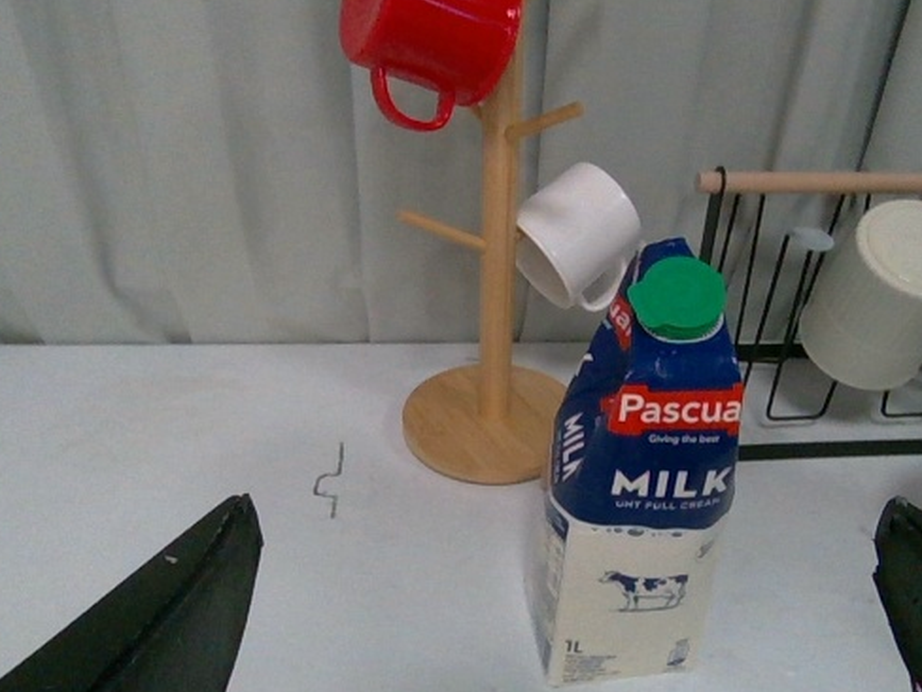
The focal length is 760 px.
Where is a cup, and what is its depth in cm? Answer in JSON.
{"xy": [429, 19], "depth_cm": 34.5}
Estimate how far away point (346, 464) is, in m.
0.502
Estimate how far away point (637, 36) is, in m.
0.469
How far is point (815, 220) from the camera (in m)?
0.545
